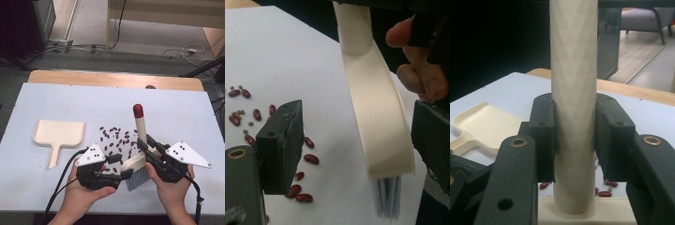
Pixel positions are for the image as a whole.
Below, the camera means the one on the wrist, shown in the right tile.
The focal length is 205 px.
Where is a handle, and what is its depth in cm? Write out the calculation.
Position in the image: (573, 94)
Opposite edges: (556, 108), (594, 108)
Size in the image = 594 - 556 = 38 px
Physical size ≈ 1.8 cm
Distance = focal length * physical size / size in the image = 205 * 1.8 / 38 = 9.7 cm
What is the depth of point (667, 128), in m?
0.358
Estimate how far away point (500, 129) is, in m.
0.397
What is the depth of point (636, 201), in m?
0.075
